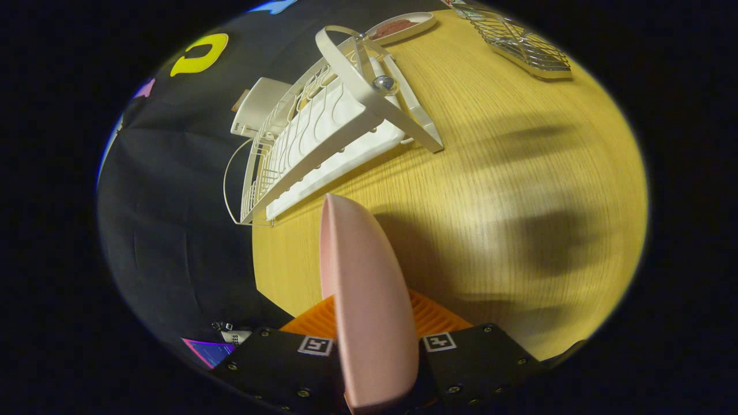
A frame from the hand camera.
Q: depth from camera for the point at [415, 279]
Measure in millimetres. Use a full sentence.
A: Measured from the camera, the point at [415, 279] is 146 millimetres away.
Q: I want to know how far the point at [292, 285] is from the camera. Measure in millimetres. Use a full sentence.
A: The point at [292, 285] has a depth from the camera of 297 millimetres.
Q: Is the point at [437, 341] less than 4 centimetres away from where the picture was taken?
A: no
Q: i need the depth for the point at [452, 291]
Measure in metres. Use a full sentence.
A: The point at [452, 291] is at a depth of 0.123 metres.
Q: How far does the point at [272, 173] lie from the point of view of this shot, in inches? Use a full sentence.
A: Relative to the camera, the point at [272, 173] sits at a depth of 16.4 inches.
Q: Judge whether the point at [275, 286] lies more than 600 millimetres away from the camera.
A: no
